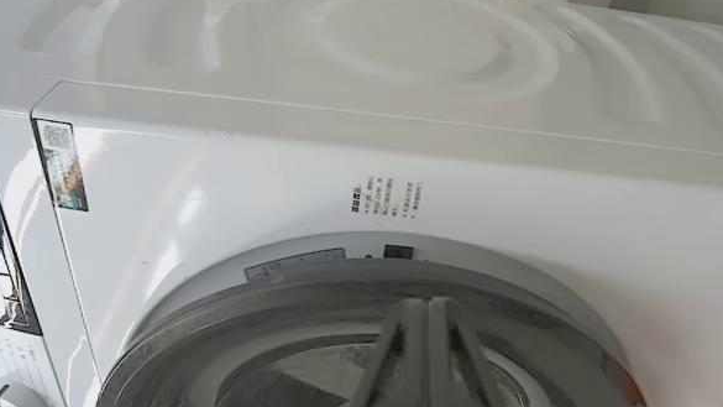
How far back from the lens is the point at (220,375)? 18.9 inches or so.
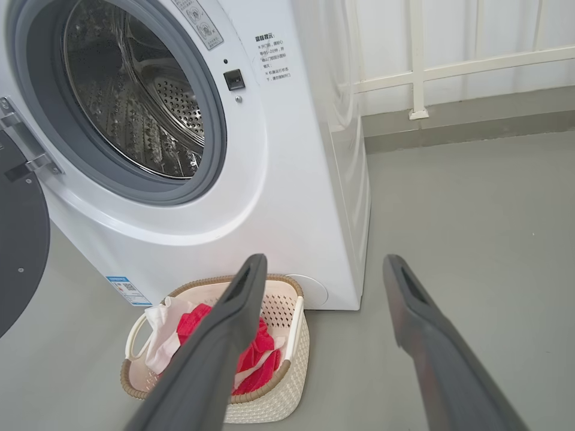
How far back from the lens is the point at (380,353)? 19.4 inches or so.
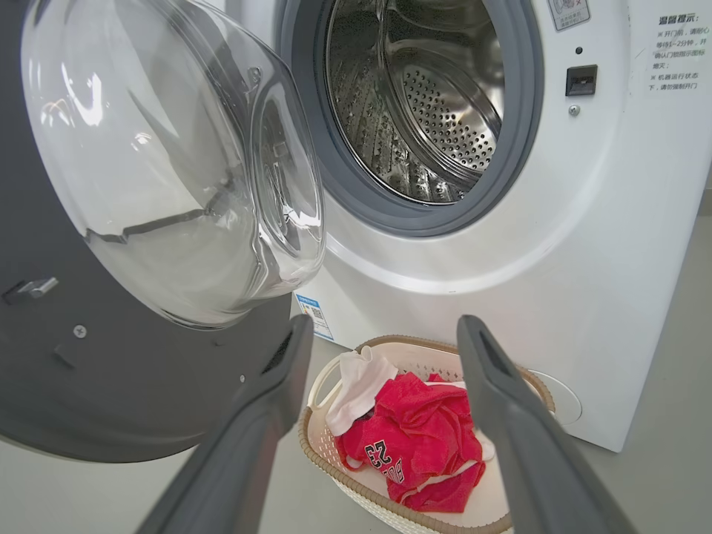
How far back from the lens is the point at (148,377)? 9.1 inches or so.
